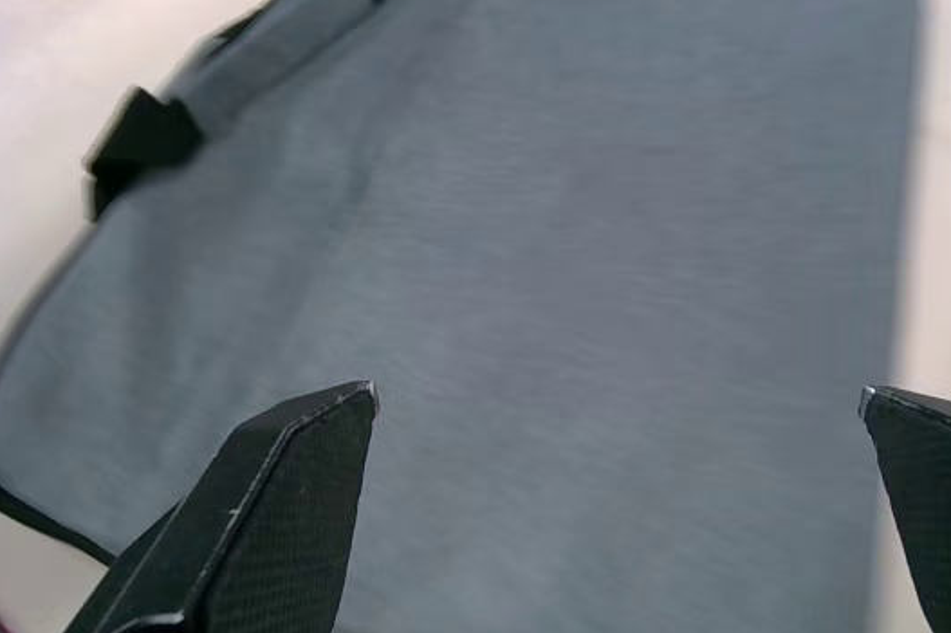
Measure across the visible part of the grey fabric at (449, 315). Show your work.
Actual size ≈ 26.2 cm
Opposite edges: (58, 280), (886, 356)
Apparent size = √((886 - 58)² + (356 - 280)²) = 831 px
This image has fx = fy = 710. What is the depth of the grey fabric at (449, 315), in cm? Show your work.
Depth = focal length · actual size / apparent size = 710 · 26.2 / 831 = 22.4 cm
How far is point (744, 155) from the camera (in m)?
0.244
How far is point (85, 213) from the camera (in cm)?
27.8
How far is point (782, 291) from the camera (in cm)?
21.6
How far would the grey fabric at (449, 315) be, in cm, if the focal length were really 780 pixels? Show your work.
Depth = focal length · actual size / apparent size = 780 · 26.2 / 831 = 24.6 cm
